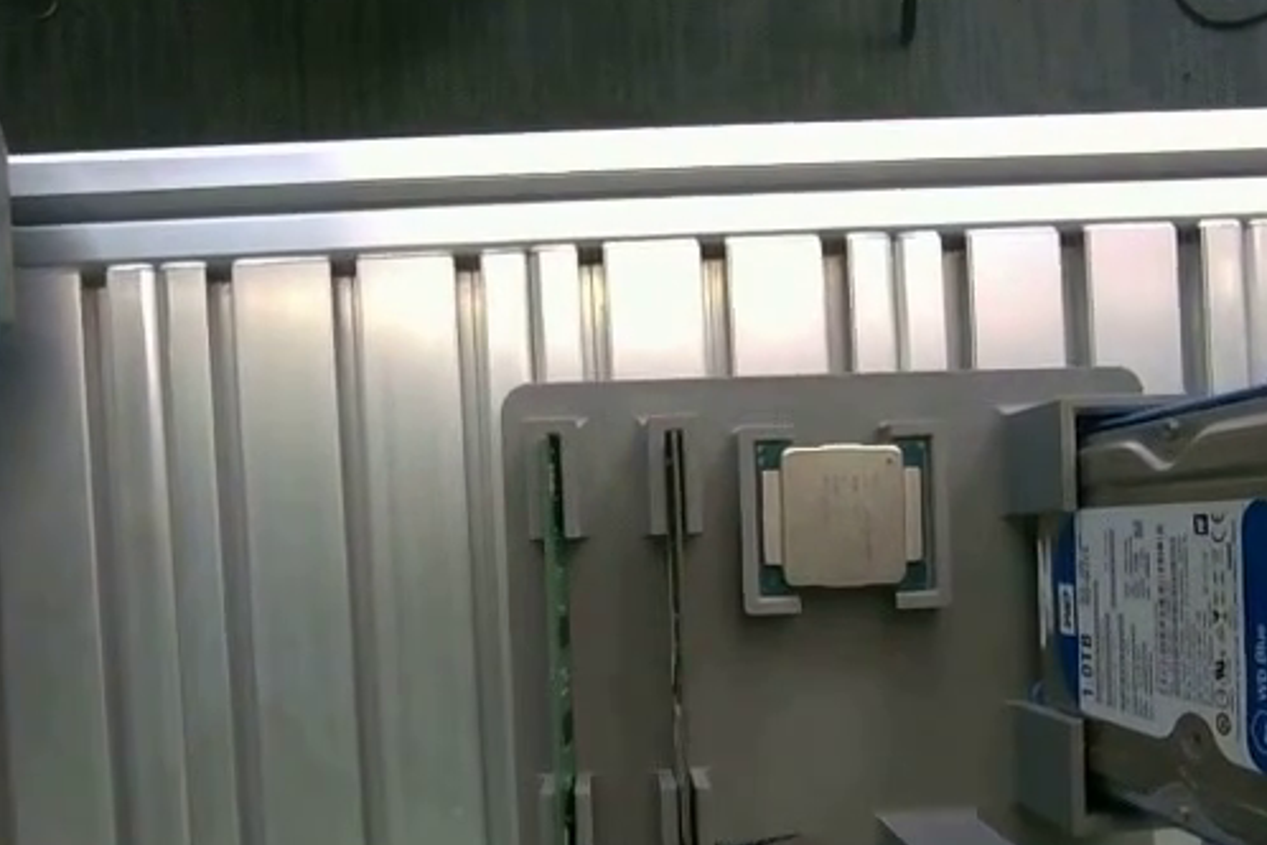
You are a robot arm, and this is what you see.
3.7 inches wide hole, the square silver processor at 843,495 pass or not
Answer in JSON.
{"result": true}
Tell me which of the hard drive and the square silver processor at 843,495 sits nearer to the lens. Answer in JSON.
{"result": "hard drive"}
